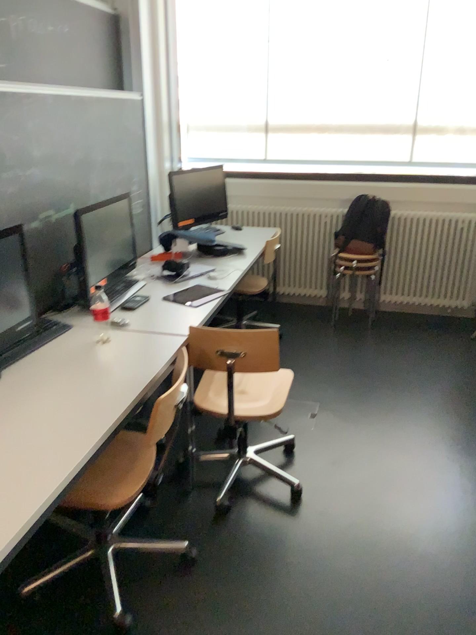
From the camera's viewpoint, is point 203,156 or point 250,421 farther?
point 203,156

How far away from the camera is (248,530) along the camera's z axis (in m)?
2.08

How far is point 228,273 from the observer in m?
2.88

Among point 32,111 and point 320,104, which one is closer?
point 32,111

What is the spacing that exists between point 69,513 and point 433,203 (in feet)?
11.0

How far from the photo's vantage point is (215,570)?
74.8 inches

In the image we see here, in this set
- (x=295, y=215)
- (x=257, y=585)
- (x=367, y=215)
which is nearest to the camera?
(x=257, y=585)

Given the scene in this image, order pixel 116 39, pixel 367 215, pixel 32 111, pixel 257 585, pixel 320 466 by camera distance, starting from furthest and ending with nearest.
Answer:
pixel 367 215, pixel 116 39, pixel 320 466, pixel 32 111, pixel 257 585

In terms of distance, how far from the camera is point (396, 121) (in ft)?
13.6

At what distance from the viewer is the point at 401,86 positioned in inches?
160

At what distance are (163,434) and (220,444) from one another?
1.06 feet

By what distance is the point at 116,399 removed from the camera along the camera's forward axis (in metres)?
1.62

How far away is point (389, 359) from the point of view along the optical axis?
140 inches

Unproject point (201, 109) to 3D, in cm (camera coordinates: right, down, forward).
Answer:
(-31, -170, 445)

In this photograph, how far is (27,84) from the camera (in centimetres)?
213

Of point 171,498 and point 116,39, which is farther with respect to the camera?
point 116,39

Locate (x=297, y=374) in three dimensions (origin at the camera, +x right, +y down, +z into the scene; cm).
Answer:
(39, 41, 338)

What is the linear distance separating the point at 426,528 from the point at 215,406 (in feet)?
3.18

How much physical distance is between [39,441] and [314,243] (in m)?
3.31

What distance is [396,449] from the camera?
259 cm

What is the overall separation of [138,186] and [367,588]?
2.40m

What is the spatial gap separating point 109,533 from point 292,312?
2786mm

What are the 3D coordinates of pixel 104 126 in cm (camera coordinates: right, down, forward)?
(-69, -95, 272)
